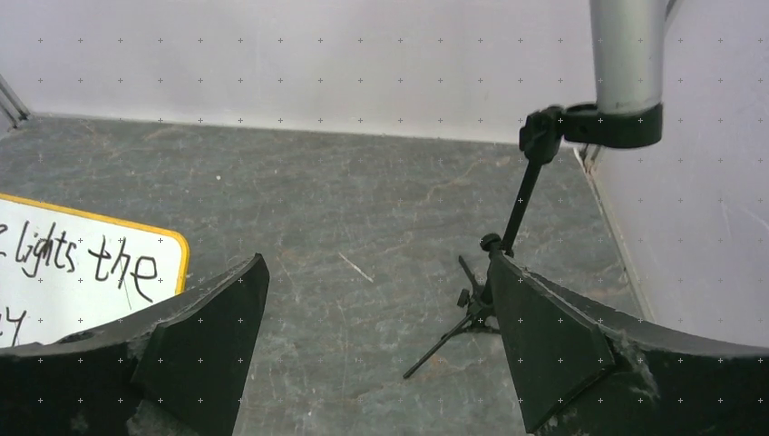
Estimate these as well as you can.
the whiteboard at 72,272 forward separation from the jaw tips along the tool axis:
12.4 cm
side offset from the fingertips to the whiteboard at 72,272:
left by 31.2 cm
